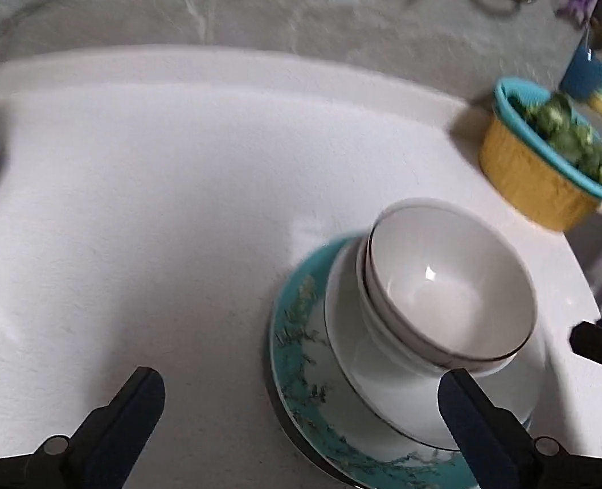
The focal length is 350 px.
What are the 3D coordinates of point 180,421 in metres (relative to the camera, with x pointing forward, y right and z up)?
(0.171, -0.069, -0.099)

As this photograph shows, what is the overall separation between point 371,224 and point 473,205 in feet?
0.486

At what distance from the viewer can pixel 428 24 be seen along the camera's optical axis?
392mm

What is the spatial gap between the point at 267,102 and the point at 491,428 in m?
0.442

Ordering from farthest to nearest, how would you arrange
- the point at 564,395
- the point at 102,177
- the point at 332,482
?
the point at 102,177 → the point at 564,395 → the point at 332,482

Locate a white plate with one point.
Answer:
[340, 308]

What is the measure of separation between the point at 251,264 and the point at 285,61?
0.329 meters

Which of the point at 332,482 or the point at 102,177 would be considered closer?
the point at 332,482

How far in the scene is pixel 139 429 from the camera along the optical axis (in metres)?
0.081

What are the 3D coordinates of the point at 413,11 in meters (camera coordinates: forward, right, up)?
(0.382, 0.150, 0.320)

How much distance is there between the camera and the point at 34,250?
22.4 cm

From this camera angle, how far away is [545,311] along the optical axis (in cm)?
27.5

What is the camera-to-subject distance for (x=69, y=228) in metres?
0.245

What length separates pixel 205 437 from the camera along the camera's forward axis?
6.62 inches

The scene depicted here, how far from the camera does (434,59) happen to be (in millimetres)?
430

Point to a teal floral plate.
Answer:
(297, 359)

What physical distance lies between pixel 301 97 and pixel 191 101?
0.150m

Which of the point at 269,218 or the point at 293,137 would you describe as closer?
the point at 269,218

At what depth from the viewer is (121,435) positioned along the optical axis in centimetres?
7.1
